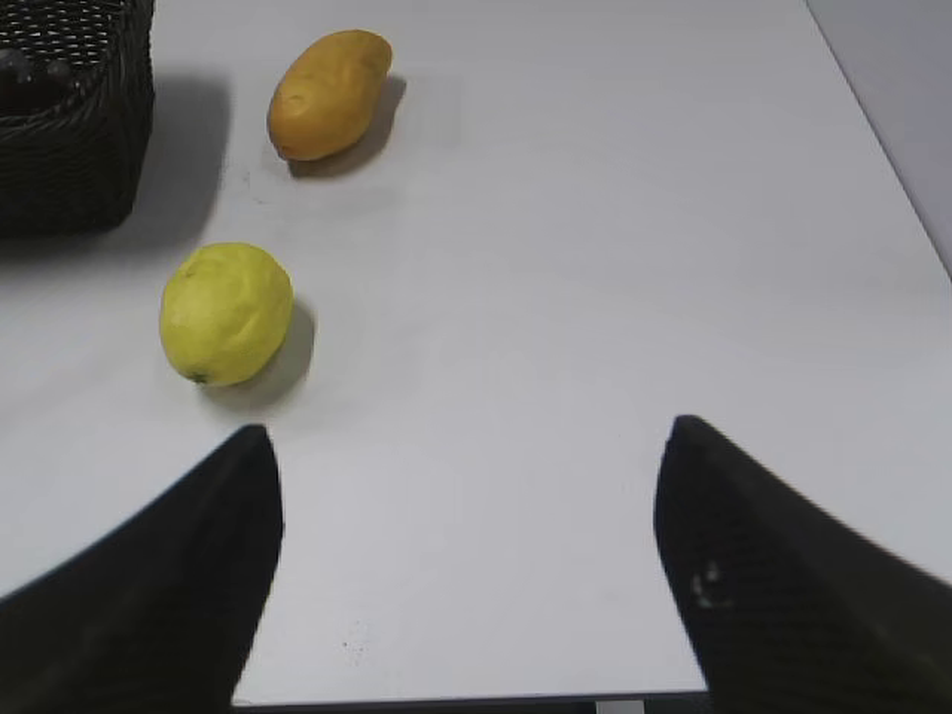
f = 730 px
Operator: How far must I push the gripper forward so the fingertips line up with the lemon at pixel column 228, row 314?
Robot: 24.9 cm
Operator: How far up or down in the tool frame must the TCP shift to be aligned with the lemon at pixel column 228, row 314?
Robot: down by 7.5 cm
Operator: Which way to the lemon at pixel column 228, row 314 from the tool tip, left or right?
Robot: left
